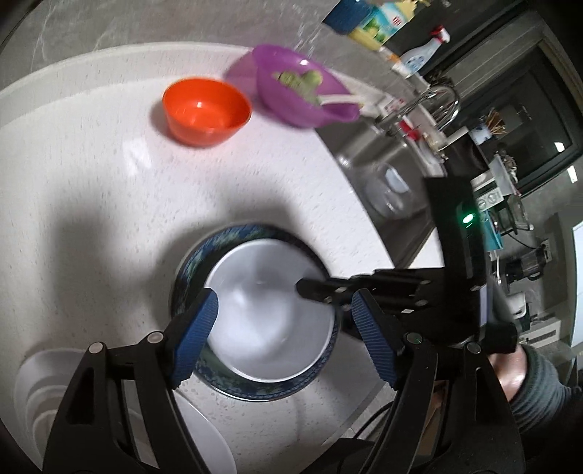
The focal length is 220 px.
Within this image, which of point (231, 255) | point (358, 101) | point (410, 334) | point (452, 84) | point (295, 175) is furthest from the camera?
point (452, 84)

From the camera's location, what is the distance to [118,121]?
171 millimetres

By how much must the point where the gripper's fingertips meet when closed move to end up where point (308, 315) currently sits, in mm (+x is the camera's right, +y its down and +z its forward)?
(15, 33, 51)

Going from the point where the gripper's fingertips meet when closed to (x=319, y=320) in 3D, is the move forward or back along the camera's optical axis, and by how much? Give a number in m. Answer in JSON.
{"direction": "forward", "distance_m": 0.044}

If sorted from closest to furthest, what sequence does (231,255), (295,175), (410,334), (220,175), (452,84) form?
(410,334)
(231,255)
(220,175)
(295,175)
(452,84)

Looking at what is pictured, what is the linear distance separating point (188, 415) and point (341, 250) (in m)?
0.245

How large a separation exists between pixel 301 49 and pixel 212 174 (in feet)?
1.273

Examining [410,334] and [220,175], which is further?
[220,175]

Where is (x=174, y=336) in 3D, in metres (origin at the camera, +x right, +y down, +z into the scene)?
(-0.046, 0.039, 0.072)

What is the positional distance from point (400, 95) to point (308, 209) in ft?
3.113

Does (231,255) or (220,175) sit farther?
(220,175)

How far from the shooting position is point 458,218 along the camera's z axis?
8.9 cm

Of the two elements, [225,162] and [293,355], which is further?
[225,162]

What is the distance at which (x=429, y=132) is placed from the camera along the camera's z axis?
85.3 centimetres

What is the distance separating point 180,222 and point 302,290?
0.121 metres

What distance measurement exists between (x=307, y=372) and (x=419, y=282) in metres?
0.117

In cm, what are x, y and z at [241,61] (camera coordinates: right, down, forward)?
(-8.6, -30.2, 28.3)

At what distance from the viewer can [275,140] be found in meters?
0.292

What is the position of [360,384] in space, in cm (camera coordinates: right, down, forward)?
(8.6, 18.2, 22.0)

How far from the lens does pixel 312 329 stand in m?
0.176

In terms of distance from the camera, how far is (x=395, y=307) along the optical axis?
119 millimetres

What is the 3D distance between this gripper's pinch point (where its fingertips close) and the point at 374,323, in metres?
0.058

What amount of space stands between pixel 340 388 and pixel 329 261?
0.498 ft

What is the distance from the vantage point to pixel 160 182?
0.595 feet

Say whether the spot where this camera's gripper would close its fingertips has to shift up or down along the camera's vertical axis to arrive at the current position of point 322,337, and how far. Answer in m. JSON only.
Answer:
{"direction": "down", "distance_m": 0.047}

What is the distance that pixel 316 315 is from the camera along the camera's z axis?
0.582ft

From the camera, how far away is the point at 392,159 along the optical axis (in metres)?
0.910
